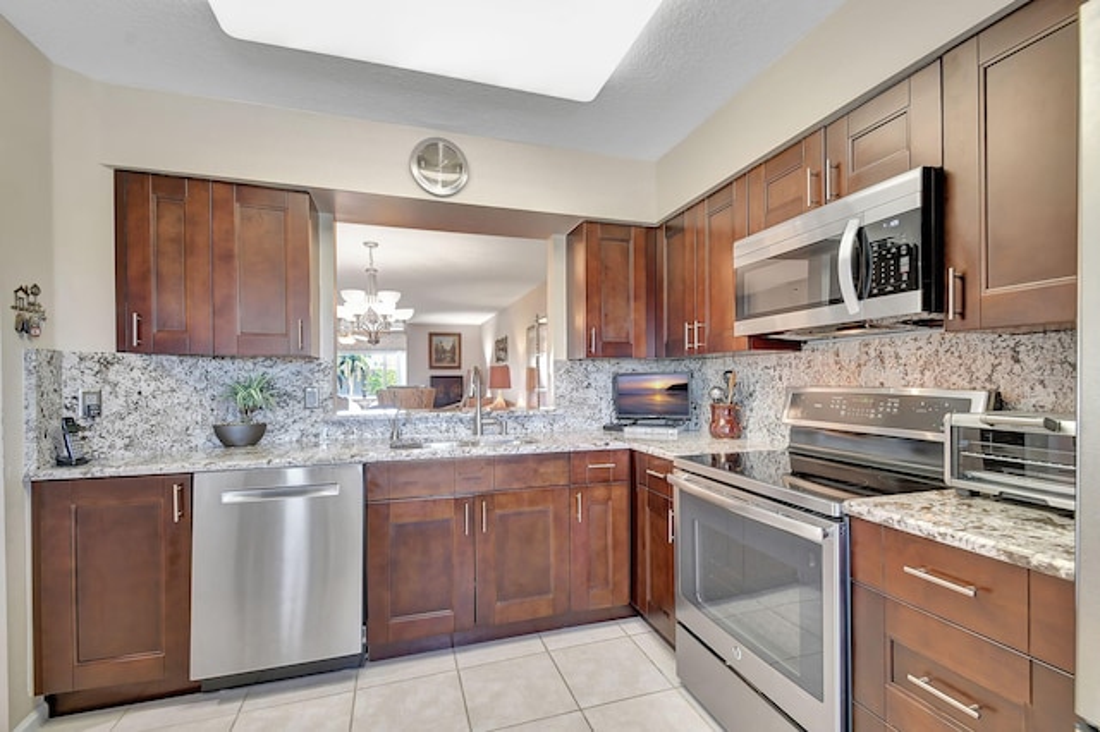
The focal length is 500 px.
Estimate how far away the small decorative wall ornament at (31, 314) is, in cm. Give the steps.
Endpoints: (24, 284), (33, 338)
Physical span ≈ 20.3 cm
Span in the image = √((33 − 24)² + (338 − 284)²) = 55 px
Depth = focal length × physical span ÷ span in the image = 500 × 20.3 ÷ 55 = 184.5 cm
